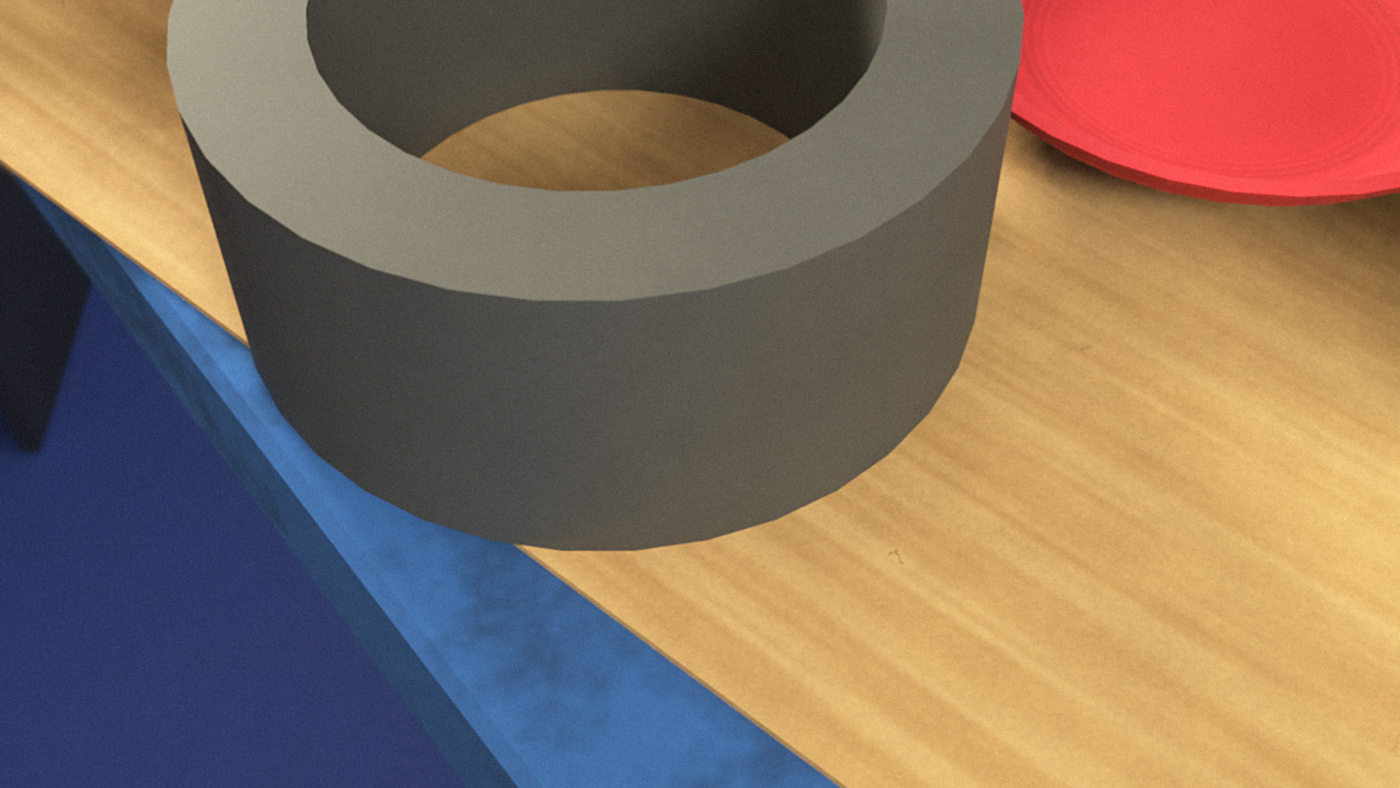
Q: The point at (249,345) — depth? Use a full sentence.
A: The distance from the camera to the point at (249,345) is 0.246 meters.
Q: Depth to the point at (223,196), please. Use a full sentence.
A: The z-distance from the camera to the point at (223,196) is 0.211 meters.
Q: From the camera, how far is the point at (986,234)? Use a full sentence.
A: The camera sees the point at (986,234) at a depth of 0.238 meters.
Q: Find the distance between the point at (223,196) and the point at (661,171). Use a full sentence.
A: Measured point to point, the point at (223,196) and the point at (661,171) are 0.085 meters apart.
